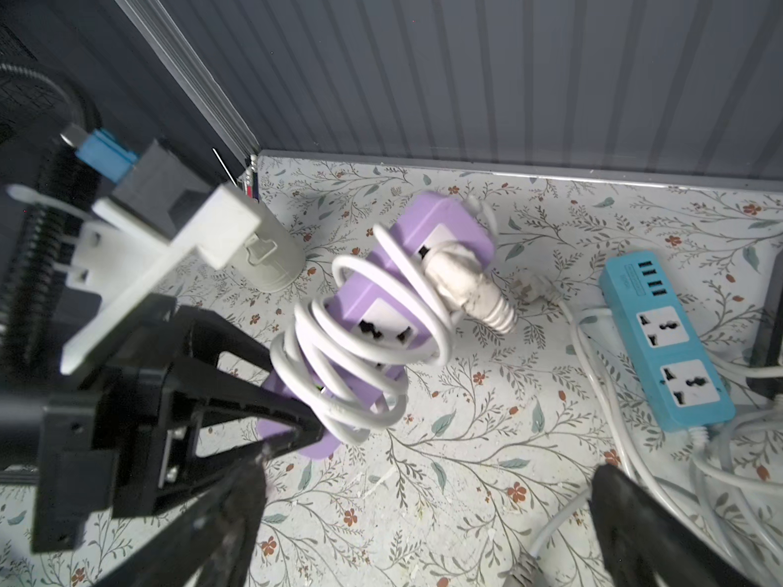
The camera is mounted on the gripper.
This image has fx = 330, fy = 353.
To aim the TCP right at the purple power strip located at column 436, row 220, is that up or down in the image?
[A] up [B] down

[A]

Is the gripper going to be short of the purple power strip located at column 436, row 220 even after moving 5 cm in the direction it points?
[A] Yes [B] No

[A]

How far is it, along the gripper's heading, from the fingertips to the blue power strip located at column 685, row 392?
[A] 15.7 cm [B] 30.0 cm [C] 8.2 cm [D] 57.2 cm

[A]

How far should you strafe to line up with the blue power strip located at column 685, row 392?
[A] 21.4 cm to the left [B] 21.4 cm to the right

[B]

